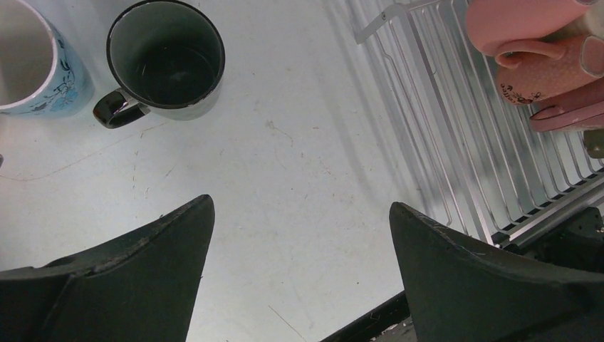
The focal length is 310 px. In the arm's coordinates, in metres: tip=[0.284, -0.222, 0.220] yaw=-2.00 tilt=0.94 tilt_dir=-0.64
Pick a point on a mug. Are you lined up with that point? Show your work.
Mug: at (47, 89)
Spot straight below the gripper: (252, 192)
Offset right in the image ~ -0.155 m
Offset up in the image ~ 0.079 m
Image right, in the arm's axes = (cos(yaw), sin(yaw)) = (cos(-2.00), sin(-2.00)) = (-0.416, -0.909)
Image up, in the arm's axes = (-sin(yaw), cos(yaw)) = (0.909, -0.416)
Move = offset right * image right + offset up * image up = -0.155 * (-0.416, -0.909) + 0.079 * (0.909, -0.416) = (0.136, 0.108) m
New position = tip + move = (0.284, -0.222) + (0.136, 0.108) = (0.420, -0.114) m
Distance to move = sqrt(0.136**2 + 0.108**2) = 0.174 m
Lined up (within 0.02 m)? 0.174 >= 0.02, so no
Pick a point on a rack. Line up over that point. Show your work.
Rack: at (508, 178)
Spot straight below the gripper: (252, 192)
Offset right in the image ~ 0.380 m
Offset up in the image ~ 0.014 m
Image right, in the arm's axes = (cos(yaw), sin(yaw)) = (cos(-2.00), sin(-2.00)) = (-0.416, -0.909)
Image up, in the arm's axes = (-sin(yaw), cos(yaw)) = (0.909, -0.416)
Move = offset right * image right + offset up * image up = 0.380 * (-0.416, -0.909) + 0.014 * (0.909, -0.416) = (-0.145, -0.351) m
New position = tip + move = (0.284, -0.222) + (-0.145, -0.351) = (0.139, -0.573) m
Distance to move = sqrt((-0.145)**2 + (-0.351)**2) = 0.380 m
Lined up already (within 0.02 m)? 0.380 >= 0.02, so no
